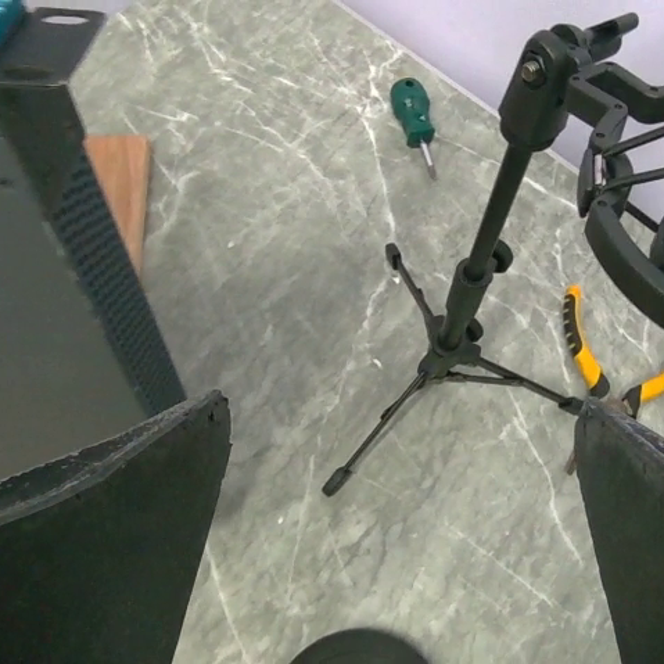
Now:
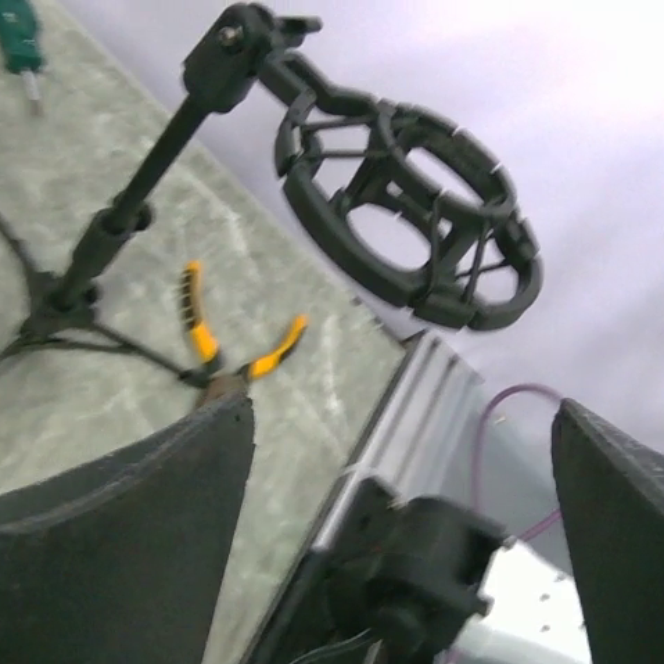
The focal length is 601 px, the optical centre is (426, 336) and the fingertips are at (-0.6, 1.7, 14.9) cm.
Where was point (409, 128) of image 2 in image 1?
out of view
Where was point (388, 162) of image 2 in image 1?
out of view
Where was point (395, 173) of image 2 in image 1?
out of view
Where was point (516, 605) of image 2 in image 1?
out of view
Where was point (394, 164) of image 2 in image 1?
out of view
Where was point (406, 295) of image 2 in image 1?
out of view
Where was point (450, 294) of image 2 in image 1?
out of view
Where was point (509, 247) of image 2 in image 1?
out of view
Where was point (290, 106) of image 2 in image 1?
[595, 129]
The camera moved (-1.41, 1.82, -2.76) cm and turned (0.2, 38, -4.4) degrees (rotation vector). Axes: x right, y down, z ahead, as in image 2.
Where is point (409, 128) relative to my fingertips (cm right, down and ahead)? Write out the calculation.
Same point in image 1: out of view, so can't triangulate
Depth ≈ 19.4 cm
Right of the camera = (x − centre x) × depth / focal length = (409 − 426) × 19.4 / 601 = -0.5 cm
Down from the camera = (y − centre y) × depth / focal length = (128 − 336) × 19.4 / 601 = -6.7 cm
Offset = (right, down, depth) − fingertips = (-0.5, -6.7, 19.4) − (-0.6, 1.7, 14.9) = (0.1, -8.4, 4.5) cm
Would the fingertips close on that exact spot? no
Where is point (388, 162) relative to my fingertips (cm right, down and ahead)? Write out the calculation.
Same point in image 1: out of view, so can't triangulate
Depth ≈ 18.0 cm
Right of the camera = (x − centre x) × depth / focal length = (388 − 426) × 18.0 / 601 = -1.1 cm
Down from the camera = (y − centre y) × depth / focal length = (162 − 336) × 18.0 / 601 = -5.2 cm
Offset = (right, down, depth) − fingertips = (-1.1, -5.2, 18.0) − (-0.6, 1.7, 14.9) = (-0.5, -6.9, 3.1) cm
Would the fingertips close on that exact spot? no
